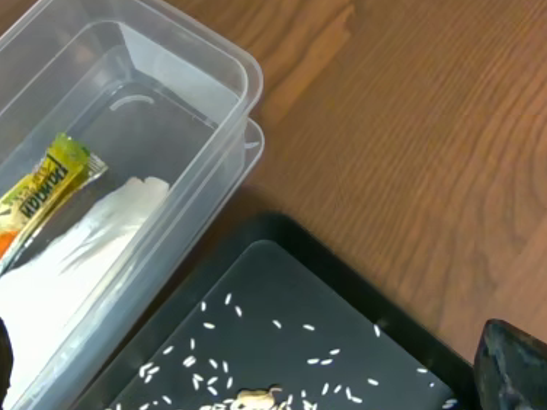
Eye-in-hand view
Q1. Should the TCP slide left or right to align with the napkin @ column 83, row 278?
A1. Going by the photo, left.

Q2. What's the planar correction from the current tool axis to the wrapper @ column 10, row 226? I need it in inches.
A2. It's 5.6 in left and 2.9 in down.

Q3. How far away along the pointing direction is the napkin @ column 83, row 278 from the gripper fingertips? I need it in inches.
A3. Approx. 6.4 in.

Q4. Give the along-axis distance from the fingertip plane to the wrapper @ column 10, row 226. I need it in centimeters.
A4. 18.5 cm or so.

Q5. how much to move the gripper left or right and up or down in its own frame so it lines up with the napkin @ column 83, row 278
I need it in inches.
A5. Go 3.7 in left and 3.8 in down.

